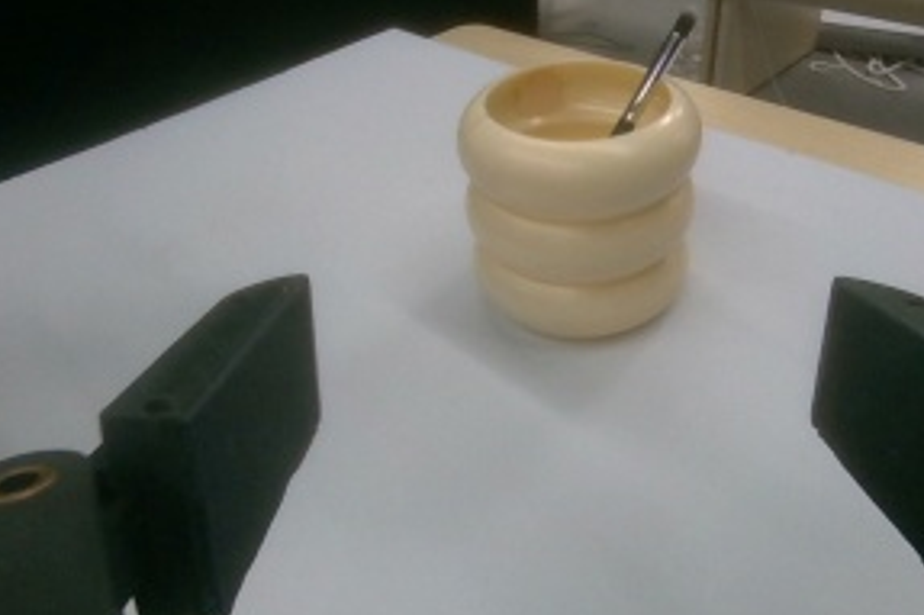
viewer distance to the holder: 27.0 cm
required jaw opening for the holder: 9.5 cm
